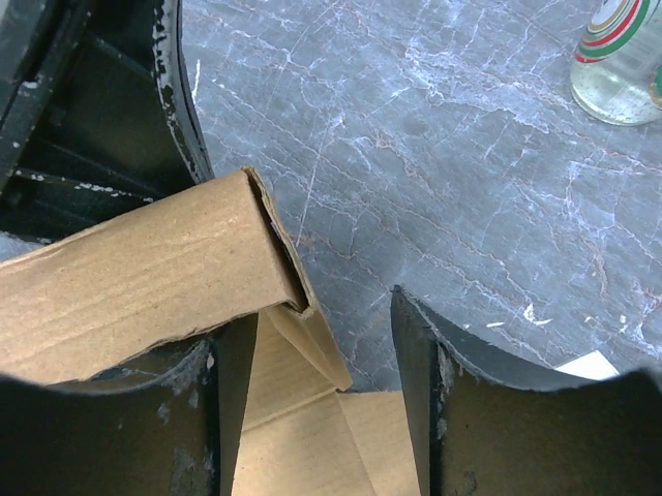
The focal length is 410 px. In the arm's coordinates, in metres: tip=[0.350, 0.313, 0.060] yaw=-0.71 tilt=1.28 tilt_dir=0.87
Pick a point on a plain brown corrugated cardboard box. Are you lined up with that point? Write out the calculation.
Plain brown corrugated cardboard box: at (201, 258)
Going straight down, the gripper lands at: (327, 324)
Offset right in the image ≈ -0.030 m
Offset up in the image ≈ -0.002 m
Image right, in the arm's axes = (cos(yaw), sin(yaw)) = (cos(-0.71), sin(-0.71)) = (0.758, -0.652)
Image up, in the arm's axes = (-sin(yaw), cos(yaw)) = (0.652, 0.758)
Move = offset right × image right + offset up × image up = -0.030 × (0.758, -0.652) + (-0.002) × (0.652, 0.758) = (-0.024, 0.018) m
Target = tip + move = (0.350, 0.313) + (-0.024, 0.018) = (0.326, 0.331) m
Distance to move = √((-0.024)² + 0.018²) = 0.030 m
Lined up (within 0.02 m)? 0.030 ≥ 0.02, so no
